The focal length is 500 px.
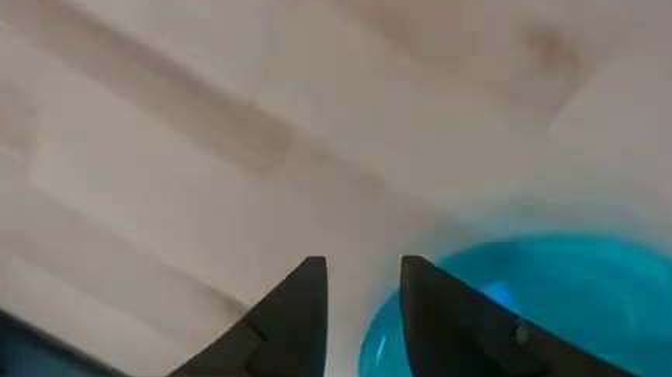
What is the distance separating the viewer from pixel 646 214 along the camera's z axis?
192 millimetres

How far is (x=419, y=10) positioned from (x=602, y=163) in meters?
0.086

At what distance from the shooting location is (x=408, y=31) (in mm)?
174

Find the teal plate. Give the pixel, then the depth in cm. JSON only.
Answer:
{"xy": [575, 317], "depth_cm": 21.8}

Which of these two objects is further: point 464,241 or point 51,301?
point 51,301

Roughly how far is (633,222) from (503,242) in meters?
0.047

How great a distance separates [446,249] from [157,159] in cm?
12.8

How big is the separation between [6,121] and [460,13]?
19.5cm

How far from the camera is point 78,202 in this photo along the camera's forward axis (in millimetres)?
230

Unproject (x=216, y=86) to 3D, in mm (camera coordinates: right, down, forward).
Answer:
(-47, -40, 193)

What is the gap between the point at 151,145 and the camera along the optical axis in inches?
8.26

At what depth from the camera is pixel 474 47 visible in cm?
17.3

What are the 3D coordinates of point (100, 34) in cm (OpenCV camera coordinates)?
(-9.2, -6.0, 19.0)

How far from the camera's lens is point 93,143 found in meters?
0.214

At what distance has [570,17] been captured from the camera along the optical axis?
165mm

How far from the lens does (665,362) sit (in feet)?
0.726

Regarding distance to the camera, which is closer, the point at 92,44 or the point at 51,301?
the point at 92,44

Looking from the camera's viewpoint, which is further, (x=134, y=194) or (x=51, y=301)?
(x=51, y=301)
